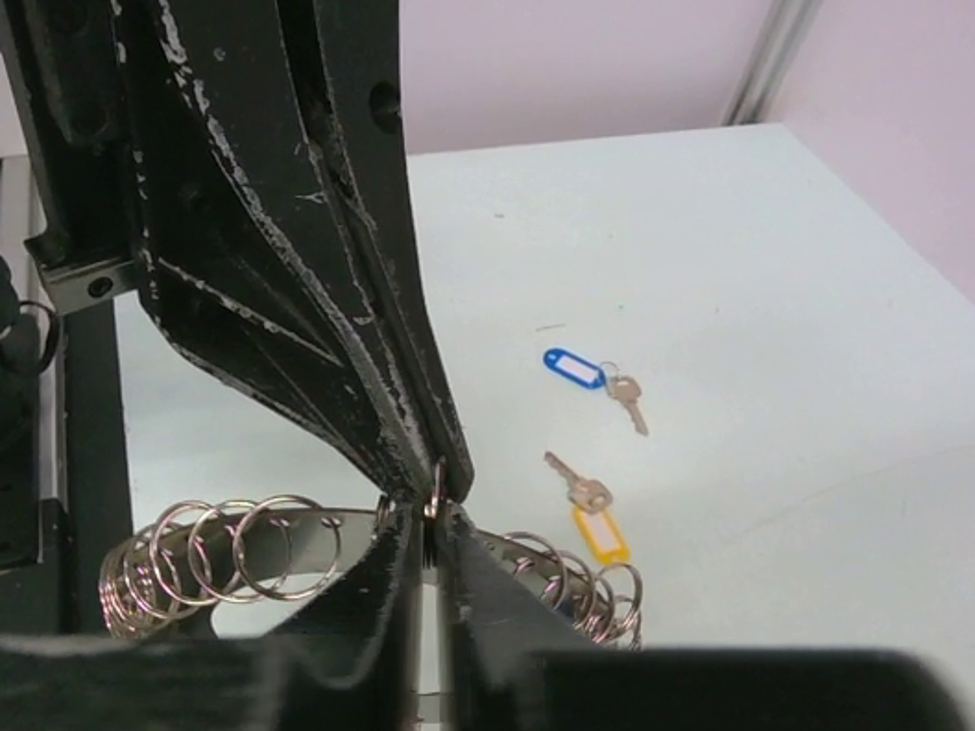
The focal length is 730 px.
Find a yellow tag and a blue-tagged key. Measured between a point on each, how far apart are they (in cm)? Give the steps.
Yellow tag: pixel (599, 528), depth ≈ 45.2 cm
Blue-tagged key: pixel (562, 362), depth ≈ 53.3 cm
Offset in the image plane ≈ 11.2 cm
Depth offset = 53.3 - 45.2 = 8.1 cm
Straight-line distance = √(offset in the image plane² + depth offset²) = √(11.2² + 8.1²) = 13.8 cm
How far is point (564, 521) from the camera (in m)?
0.452
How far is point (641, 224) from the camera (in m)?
0.649
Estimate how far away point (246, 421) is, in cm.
47.6
